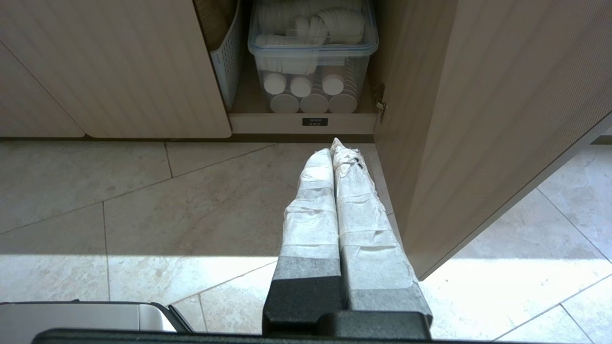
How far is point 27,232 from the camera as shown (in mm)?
778

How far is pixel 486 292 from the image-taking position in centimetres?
69.5

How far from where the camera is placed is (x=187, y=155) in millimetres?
922

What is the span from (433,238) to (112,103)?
821 mm

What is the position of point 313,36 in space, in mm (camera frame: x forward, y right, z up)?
(770, 16, 348)

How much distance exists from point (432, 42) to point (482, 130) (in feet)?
0.62

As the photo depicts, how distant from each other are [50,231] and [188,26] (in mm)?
636

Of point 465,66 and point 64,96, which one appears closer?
point 465,66

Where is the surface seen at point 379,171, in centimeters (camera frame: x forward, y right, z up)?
(87.9, 20.9, 0.7)

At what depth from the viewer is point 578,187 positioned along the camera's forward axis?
2.790 ft

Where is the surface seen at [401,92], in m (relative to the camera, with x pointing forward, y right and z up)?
(0.647, 0.200, 0.173)

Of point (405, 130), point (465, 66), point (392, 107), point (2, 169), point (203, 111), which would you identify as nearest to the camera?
point (465, 66)

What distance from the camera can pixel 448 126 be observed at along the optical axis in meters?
0.47

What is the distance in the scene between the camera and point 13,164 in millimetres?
903

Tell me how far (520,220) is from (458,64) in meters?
0.58

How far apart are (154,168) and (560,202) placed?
1144mm

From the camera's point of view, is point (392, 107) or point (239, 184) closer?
point (392, 107)

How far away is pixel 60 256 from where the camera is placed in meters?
0.74

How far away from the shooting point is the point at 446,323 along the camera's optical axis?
0.66m

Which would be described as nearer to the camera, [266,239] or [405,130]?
[405,130]

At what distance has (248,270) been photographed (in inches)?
28.54

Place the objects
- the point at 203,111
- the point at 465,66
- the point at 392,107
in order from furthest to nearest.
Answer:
the point at 203,111 → the point at 392,107 → the point at 465,66

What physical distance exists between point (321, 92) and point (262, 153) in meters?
0.25
